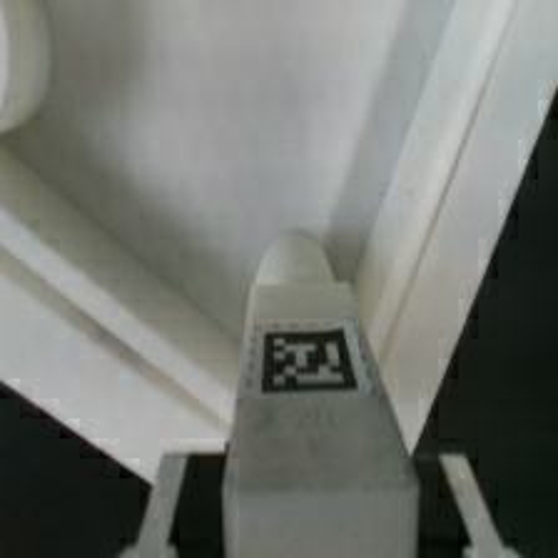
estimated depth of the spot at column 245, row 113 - 143 millimetres
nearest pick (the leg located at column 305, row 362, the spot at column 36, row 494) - the leg located at column 305, row 362
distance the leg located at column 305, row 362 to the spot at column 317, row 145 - 75 millimetres
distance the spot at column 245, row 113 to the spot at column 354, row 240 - 50 millimetres
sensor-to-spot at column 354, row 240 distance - 154 millimetres
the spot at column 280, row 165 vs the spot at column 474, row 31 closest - the spot at column 474, row 31
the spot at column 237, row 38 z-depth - 139 millimetres
